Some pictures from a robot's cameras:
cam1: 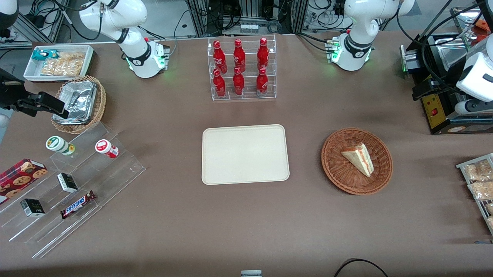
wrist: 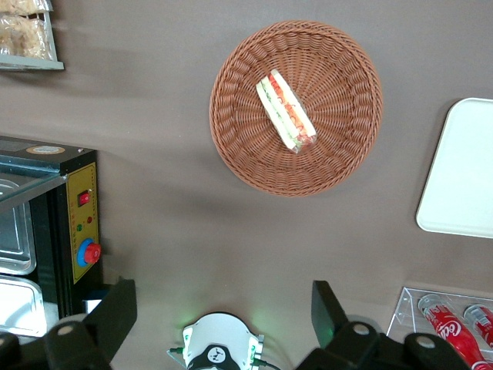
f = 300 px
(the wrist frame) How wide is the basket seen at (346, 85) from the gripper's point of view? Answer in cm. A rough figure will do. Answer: Close to 29 cm.
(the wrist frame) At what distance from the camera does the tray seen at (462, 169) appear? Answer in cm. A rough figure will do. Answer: 58 cm from the camera.
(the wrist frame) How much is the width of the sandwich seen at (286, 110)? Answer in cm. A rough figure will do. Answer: 5 cm
